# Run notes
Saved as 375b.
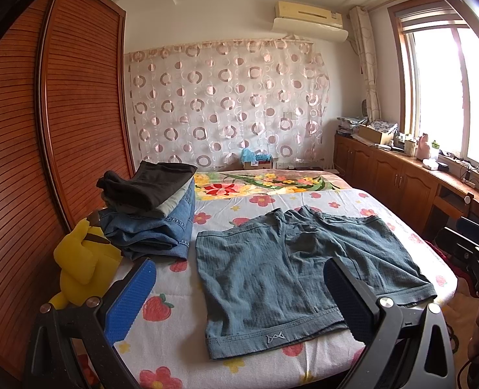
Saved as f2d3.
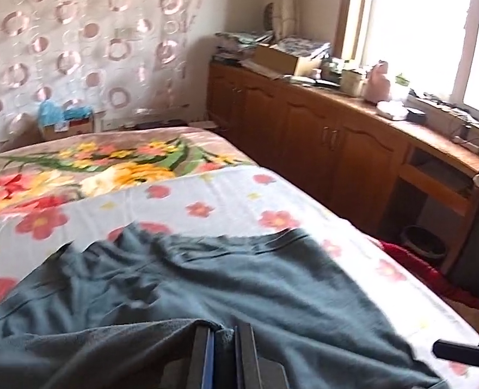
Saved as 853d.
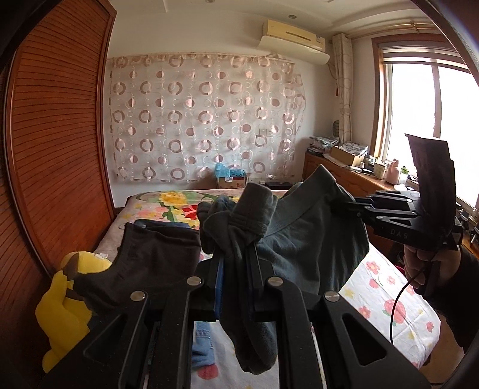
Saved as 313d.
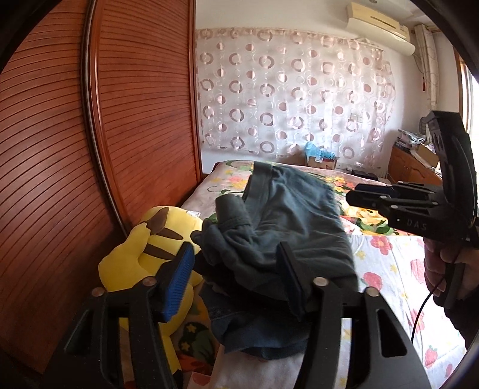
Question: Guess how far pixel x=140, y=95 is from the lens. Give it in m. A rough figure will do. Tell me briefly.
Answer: Roughly 0.5 meters.

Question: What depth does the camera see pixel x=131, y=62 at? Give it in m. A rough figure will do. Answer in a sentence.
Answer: It's roughly 0.4 meters from the lens.

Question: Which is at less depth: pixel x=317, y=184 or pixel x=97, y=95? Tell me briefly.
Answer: Closer: pixel x=317, y=184

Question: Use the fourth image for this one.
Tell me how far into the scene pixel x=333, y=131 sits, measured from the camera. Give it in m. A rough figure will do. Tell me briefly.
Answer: Depth: 1.6 meters.

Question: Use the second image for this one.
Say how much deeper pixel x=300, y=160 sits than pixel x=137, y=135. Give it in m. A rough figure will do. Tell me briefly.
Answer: Just about 0.3 meters.

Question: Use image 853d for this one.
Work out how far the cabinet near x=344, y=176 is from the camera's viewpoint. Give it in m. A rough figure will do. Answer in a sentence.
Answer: It's 1.5 meters away.

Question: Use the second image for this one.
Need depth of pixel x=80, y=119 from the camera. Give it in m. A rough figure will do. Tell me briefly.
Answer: About 1.6 meters from the camera.

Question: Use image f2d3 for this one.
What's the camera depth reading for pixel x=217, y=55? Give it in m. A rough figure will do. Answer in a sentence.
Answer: It's 2.0 meters away.

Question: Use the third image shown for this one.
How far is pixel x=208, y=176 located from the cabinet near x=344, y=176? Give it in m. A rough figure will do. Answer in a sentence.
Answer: They're about 1.4 meters apart.

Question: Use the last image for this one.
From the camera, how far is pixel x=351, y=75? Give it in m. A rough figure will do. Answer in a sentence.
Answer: The depth is 1.2 meters.

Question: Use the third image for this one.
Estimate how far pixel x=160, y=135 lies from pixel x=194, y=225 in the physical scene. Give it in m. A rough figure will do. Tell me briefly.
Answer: Around 1.2 meters, point to point.

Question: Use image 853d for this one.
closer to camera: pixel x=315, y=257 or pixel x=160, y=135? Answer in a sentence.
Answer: Pixel x=315, y=257 is the nearer one.

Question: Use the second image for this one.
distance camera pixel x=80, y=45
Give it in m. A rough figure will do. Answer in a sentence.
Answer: Its depth is about 1.6 meters.

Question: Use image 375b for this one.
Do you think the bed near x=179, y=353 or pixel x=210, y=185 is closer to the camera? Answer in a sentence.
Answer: The bed near x=179, y=353 is in front.

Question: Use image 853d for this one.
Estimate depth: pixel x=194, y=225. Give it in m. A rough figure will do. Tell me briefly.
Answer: 1.0 meters.

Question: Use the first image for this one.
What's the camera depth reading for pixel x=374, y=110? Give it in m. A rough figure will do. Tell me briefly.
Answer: Around 1.6 meters.

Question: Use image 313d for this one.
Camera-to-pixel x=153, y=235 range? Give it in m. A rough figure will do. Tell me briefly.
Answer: Looks like 0.4 meters.

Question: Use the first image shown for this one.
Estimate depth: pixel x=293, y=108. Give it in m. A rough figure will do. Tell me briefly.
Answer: Close to 1.9 meters.

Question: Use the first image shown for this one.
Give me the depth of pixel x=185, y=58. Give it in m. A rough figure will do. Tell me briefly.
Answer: Somewhere near 1.6 meters.

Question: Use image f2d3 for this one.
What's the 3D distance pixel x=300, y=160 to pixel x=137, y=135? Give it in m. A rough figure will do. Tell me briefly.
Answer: ~0.8 meters

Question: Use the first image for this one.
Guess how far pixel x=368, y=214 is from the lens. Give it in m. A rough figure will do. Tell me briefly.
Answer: 0.4 meters.

